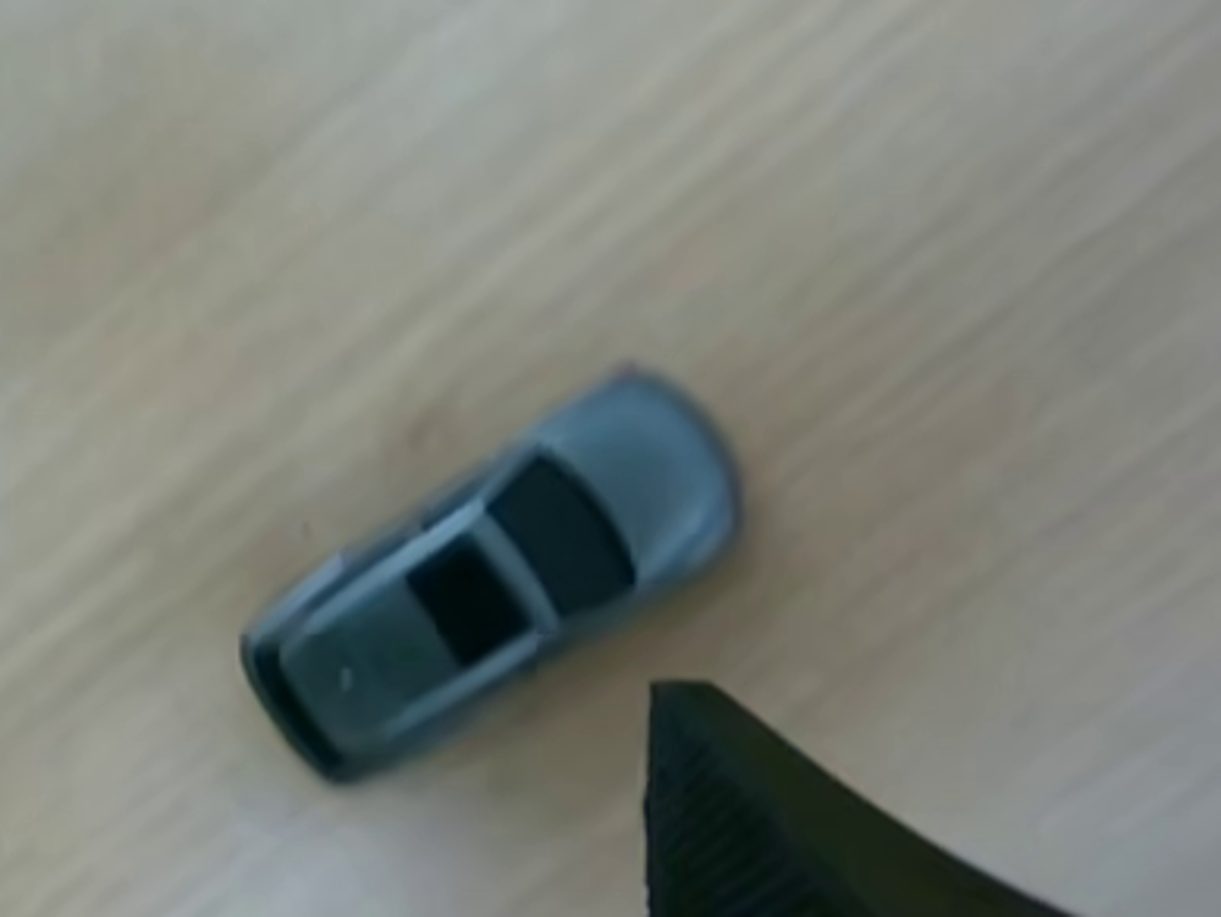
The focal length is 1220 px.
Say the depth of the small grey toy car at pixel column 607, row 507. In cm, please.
14.7 centimetres

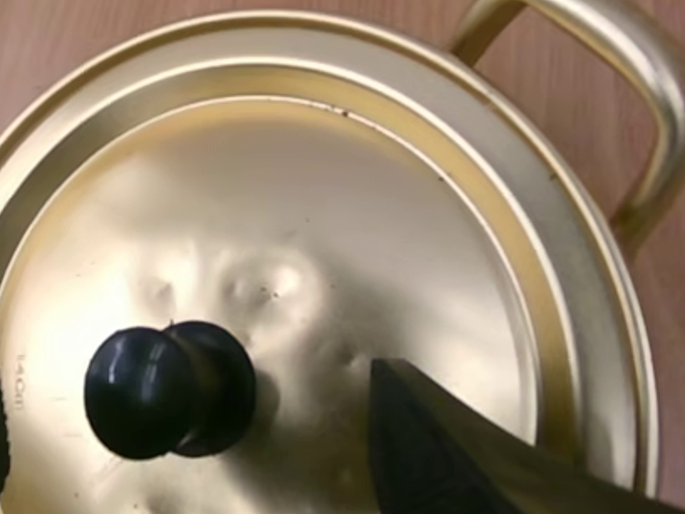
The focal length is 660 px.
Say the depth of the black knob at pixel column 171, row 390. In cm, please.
11.3 centimetres

